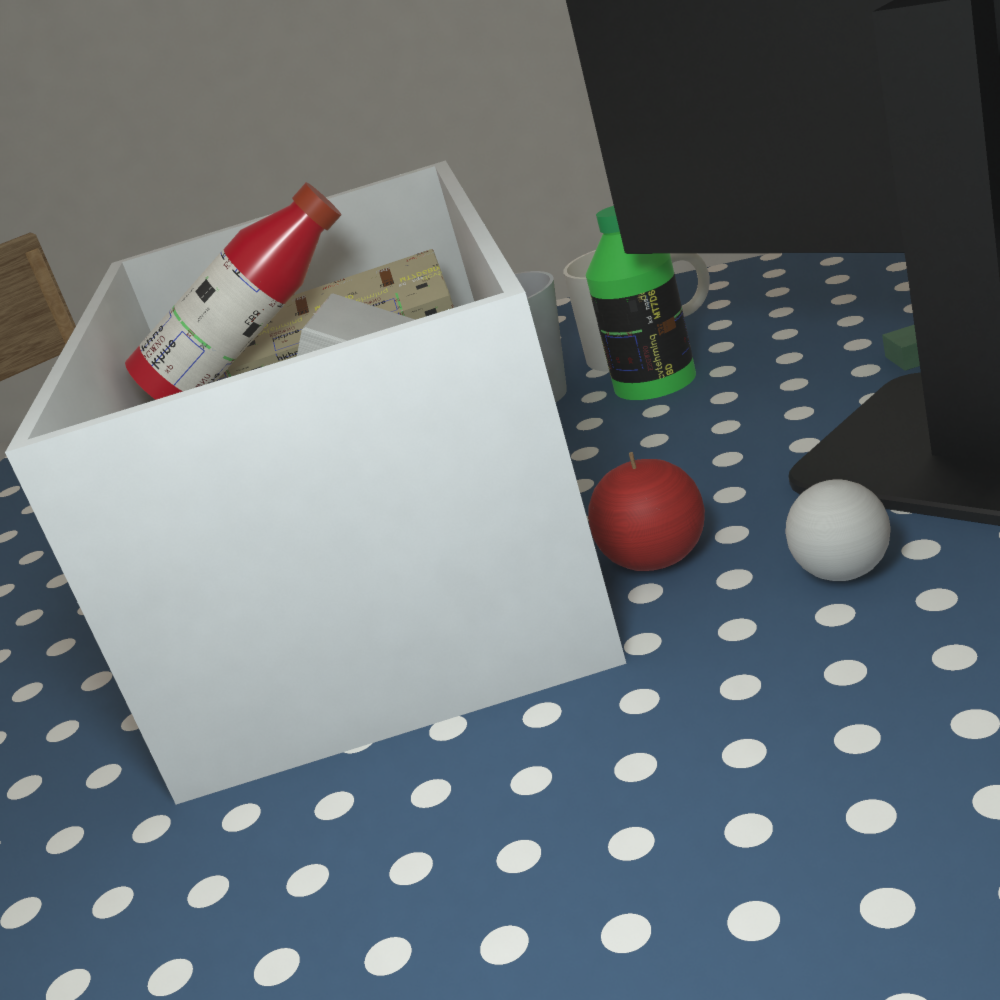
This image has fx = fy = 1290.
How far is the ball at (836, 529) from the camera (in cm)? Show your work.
Actual size ≈ 5.5 cm
Opposite edges: (801, 494), (873, 566)
Size in the image = √((873 − 801)² + (566 − 494)²) = 102 px
Distance from the camera = focal length × actual size ÷ size in the image = 1290 × 5.5 ÷ 102 = 69.6 cm
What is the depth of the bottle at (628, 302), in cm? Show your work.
Actual size ≈ 6.7 cm
Opposite edges: (594, 310), (678, 292)
Size in the image = √((678 − 594)² + (310 − 292)²) = 86 px
Distance from the camera = focal length × actual size ÷ size in the image = 1290 × 6.7 ÷ 86 = 100.5 cm
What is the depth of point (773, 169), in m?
0.811
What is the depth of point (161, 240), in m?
3.879
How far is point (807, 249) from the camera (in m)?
0.823
